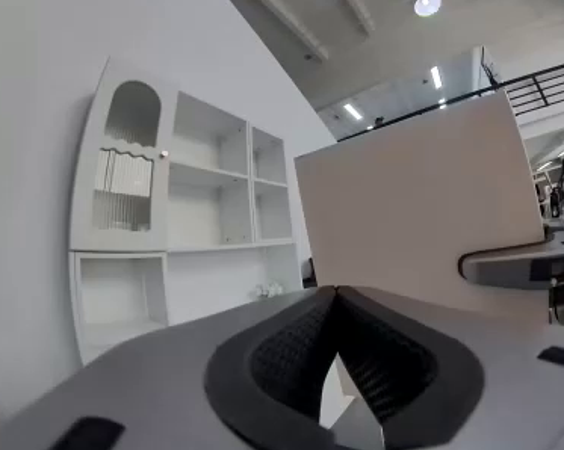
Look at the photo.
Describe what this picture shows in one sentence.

A gripper reaches into a room with a white wall-side shelving unit, a plain beige panel, and a high ceiling with lights above.

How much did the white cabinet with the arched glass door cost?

The photo doesn't show what the cabinet cost, so I can't tell.

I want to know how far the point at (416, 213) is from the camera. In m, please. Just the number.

0.19

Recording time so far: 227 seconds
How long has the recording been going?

It has been going for 227 seconds.

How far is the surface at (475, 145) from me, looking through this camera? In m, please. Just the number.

0.15

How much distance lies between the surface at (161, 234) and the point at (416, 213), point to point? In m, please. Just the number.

0.73

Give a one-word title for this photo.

Shelving

